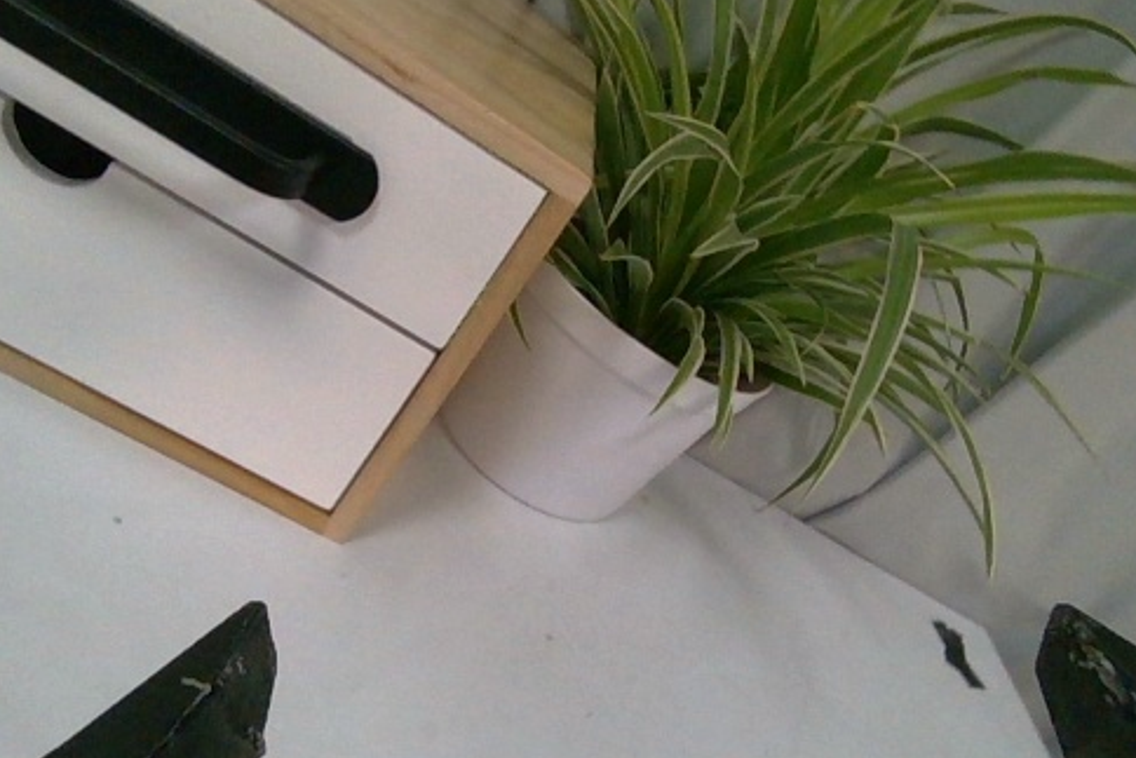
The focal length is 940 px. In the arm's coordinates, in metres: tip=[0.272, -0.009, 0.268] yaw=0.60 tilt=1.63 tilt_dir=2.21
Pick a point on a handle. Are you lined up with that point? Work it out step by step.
Handle: pixel (95, 41)
Going straight down, the gripper lands: below the image
Error right in the image: about -0.156 m
Error up in the image: about 0.235 m
Image right, in the arm's axes = (cos(yaw), sin(yaw)) = (cos(0.60), sin(0.60)) = (0.825, 0.565)
Image up, in the arm's axes = (-sin(yaw), cos(yaw)) = (-0.565, 0.825)
Move = error right * image right + error up * image up = -0.156 * (0.825, 0.565) + 0.235 * (-0.565, 0.825) = (-0.261, 0.106) m
Goal = tip + move = (0.272, -0.009) + (-0.261, 0.106) = (0.011, 0.097) m
Length of the move = sqrt((-0.261)^2 + 0.106^2) = 0.282 m
Lined up (within 0.02 m)? 0.282 >= 0.02, so no
